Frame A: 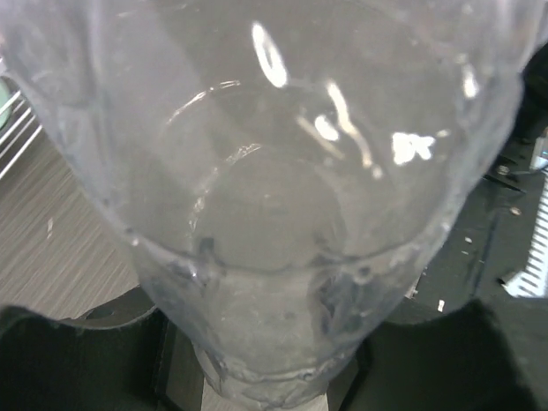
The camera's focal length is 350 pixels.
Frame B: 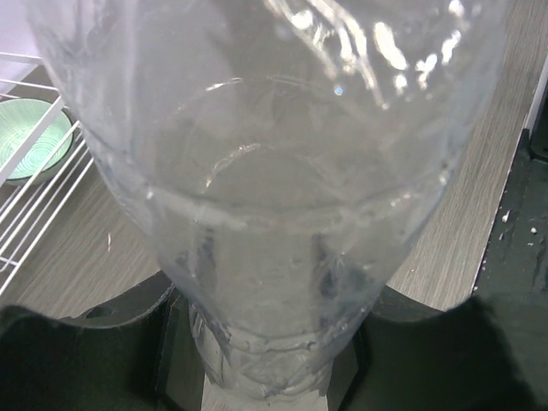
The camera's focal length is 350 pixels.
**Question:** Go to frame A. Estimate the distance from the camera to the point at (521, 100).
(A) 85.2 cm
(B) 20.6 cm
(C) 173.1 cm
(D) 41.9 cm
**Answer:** D

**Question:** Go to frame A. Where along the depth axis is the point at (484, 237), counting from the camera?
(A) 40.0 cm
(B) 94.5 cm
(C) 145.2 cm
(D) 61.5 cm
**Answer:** A

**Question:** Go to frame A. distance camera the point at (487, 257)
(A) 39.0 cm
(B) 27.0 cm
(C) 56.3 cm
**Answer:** A

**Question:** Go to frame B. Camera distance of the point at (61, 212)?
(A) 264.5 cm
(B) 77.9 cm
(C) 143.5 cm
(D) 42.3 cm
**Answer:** D

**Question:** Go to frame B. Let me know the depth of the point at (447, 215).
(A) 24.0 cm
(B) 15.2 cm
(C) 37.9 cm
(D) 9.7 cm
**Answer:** C

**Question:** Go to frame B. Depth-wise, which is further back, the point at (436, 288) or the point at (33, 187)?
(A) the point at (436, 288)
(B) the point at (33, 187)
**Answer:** B

